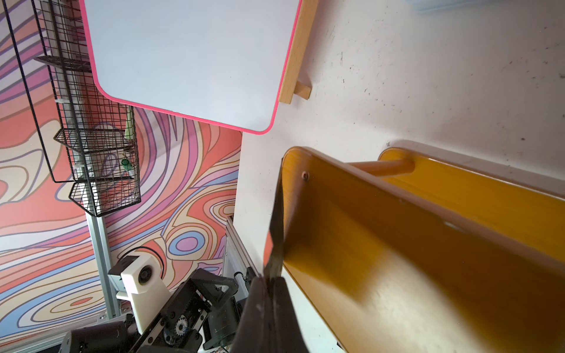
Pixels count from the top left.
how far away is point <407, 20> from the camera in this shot 20.5 centimeters
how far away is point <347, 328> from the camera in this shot 11.4 centimeters
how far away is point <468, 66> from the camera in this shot 16.8 centimeters
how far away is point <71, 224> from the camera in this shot 50.9 centimeters
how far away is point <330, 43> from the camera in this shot 29.0 centimeters
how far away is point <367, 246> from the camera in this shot 10.0 centimeters
